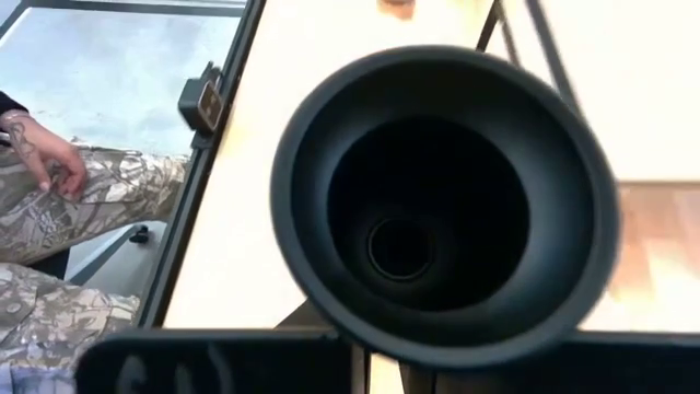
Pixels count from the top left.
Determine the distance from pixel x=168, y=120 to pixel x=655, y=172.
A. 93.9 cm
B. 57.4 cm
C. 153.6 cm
C

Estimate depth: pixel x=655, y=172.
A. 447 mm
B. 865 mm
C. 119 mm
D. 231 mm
D

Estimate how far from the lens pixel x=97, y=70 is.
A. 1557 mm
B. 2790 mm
A

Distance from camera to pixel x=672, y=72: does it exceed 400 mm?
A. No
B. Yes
A

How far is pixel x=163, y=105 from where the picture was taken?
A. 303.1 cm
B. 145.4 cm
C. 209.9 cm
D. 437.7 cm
B

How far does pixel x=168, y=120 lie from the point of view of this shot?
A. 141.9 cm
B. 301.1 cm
A

